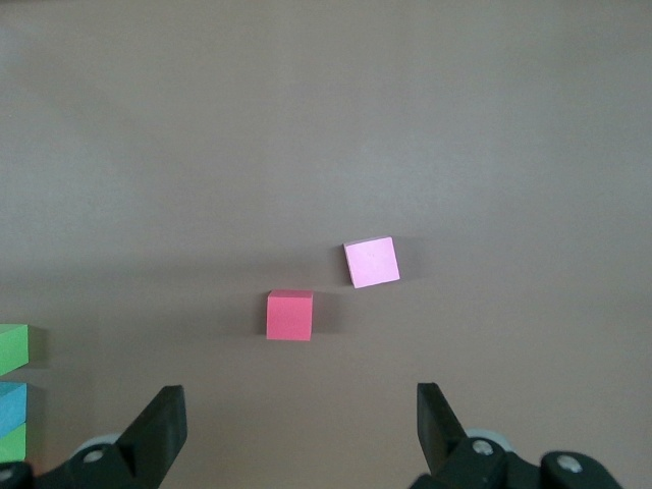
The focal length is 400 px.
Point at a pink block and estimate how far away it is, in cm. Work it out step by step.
Location: (370, 257)
Opposite edges: (349, 266), (395, 257)
Size in pixels = √((395 − 349)² + (266 − 257)²) = 47 px
Actual size ≈ 6.3 cm
Distance = focal length × actual size / size in pixels = 400 × 6.3 / 47 = 53.6 cm
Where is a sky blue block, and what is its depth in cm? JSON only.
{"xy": [16, 389], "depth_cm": 58.4}
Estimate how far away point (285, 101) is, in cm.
57.0
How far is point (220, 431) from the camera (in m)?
0.610
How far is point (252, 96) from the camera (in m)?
0.570
